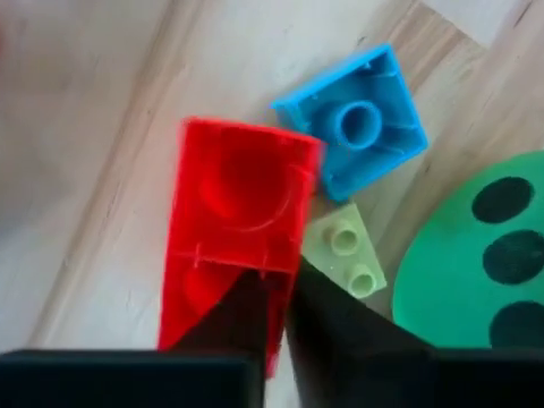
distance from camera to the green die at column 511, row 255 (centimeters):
10
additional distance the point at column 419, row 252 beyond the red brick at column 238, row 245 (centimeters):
4
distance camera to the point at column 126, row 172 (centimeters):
10
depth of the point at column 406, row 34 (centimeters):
11
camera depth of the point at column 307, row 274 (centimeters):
9
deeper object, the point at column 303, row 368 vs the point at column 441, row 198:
point at column 441, row 198
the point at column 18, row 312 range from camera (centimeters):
11
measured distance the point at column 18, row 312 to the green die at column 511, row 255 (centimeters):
15
